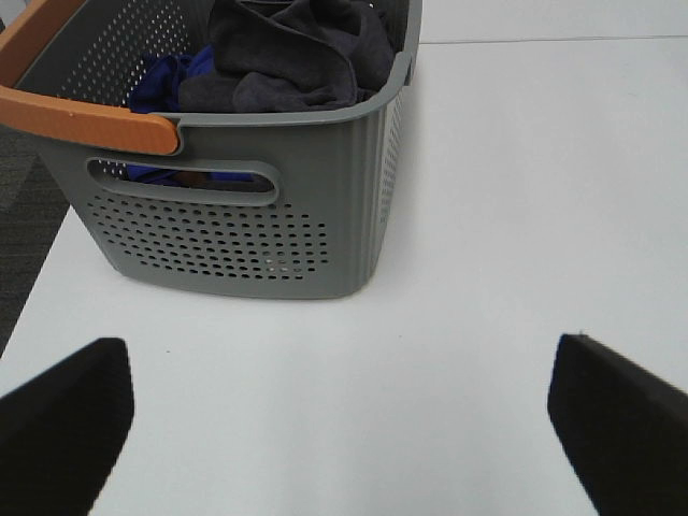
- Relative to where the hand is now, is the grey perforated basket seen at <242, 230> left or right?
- Left.
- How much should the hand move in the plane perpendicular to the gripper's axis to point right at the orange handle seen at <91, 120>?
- Left by 134 millimeters and up by 27 millimeters.
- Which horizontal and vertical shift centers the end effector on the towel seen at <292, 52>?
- Left by 36 millimeters and up by 57 millimeters.
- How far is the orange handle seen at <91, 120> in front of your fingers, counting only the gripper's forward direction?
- 197 millimeters.
